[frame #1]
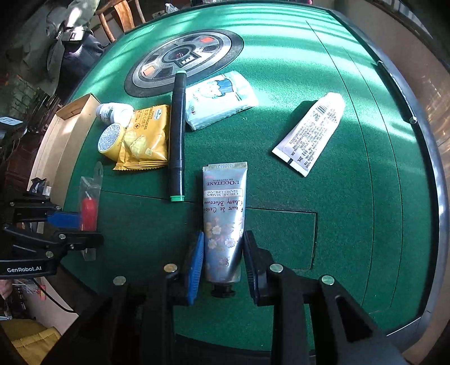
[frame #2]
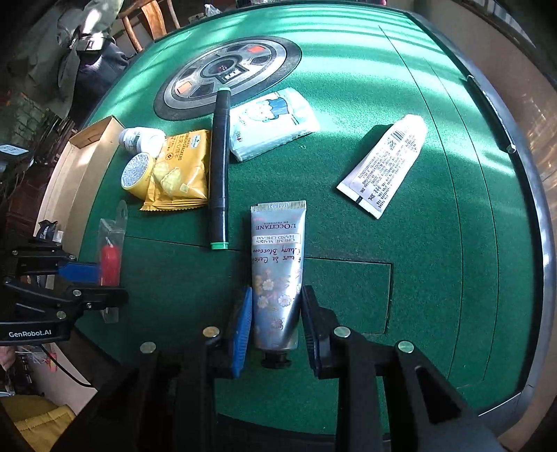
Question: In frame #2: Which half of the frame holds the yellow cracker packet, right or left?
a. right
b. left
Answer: b.

